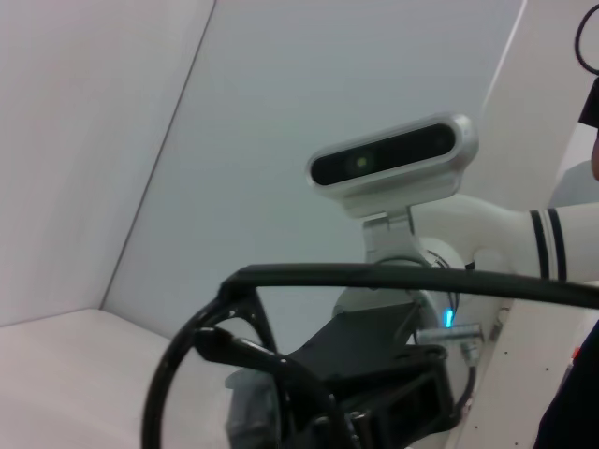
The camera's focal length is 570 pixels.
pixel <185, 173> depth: 77.8cm
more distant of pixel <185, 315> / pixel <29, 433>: pixel <185, 315>
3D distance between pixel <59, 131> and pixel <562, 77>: 151.1cm
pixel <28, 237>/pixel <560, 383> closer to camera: pixel <28, 237>
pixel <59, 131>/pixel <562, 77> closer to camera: pixel <59, 131>
